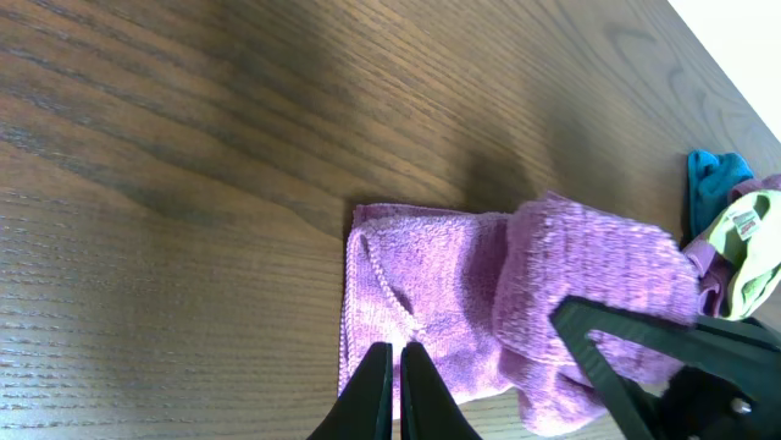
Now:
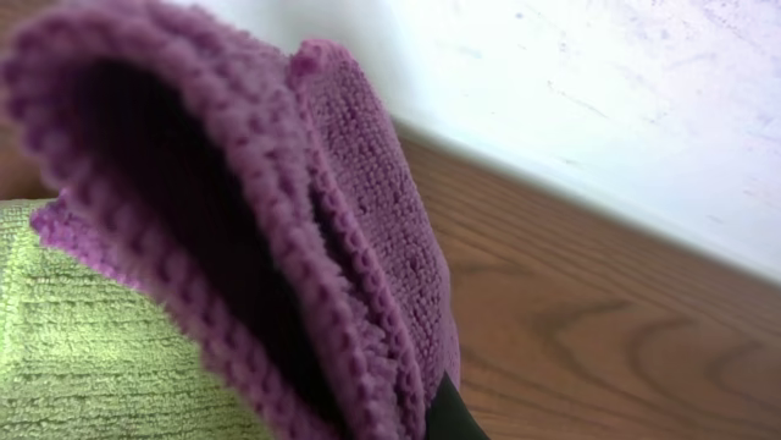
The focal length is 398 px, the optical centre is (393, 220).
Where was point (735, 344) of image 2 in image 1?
[638, 28]
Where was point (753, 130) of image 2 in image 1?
out of view
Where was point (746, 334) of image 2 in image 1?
[648, 26]
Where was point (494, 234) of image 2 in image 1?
out of view
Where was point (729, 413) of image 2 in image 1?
[623, 74]
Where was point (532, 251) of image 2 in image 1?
out of view
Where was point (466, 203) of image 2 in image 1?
out of view
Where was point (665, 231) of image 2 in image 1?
out of view
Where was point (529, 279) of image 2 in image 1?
out of view
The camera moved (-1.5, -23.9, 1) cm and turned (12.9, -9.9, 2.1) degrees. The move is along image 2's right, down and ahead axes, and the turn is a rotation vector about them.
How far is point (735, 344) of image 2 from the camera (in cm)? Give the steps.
Match in image 1: (638, 28)
Lens distortion: small
Corrected for the turn = (638, 28) rotated by (-12.9, 9.9, -2.1) degrees = (711, 103)
Shift in y = 103 − 344 = -241 px
Pixels from centre = 103 − 220 = -117 px
Depth = (focal length × move down − pixels from centre × move ahead) ÷ shift = (398 × (-23.9) − (-117) × 1) ÷ (-241) = (-9512.2 − (-117)) ÷ (-241) = -9395.2 ÷ (-241) = 39.0 cm
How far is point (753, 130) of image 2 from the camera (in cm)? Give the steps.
Match in image 1: out of view, so can't triangulate
Estimated depth ≈ 26.1 cm
